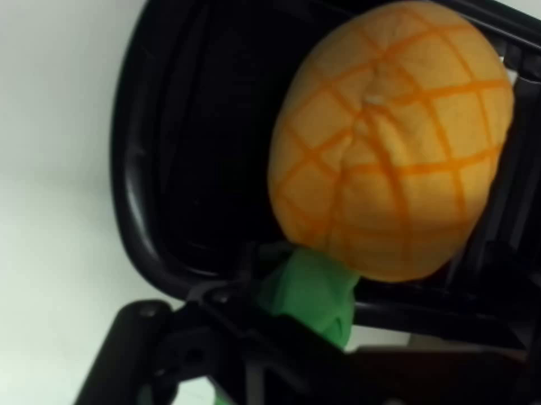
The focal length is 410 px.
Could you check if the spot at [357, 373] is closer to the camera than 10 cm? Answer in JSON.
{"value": true}
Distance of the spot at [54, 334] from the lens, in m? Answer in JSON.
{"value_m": 0.181}
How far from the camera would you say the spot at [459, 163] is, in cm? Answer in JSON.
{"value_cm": 11.3}
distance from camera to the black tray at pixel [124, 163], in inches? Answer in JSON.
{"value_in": 5.8}
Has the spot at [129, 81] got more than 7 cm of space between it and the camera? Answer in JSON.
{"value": true}
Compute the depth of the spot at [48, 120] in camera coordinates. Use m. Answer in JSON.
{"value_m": 0.169}
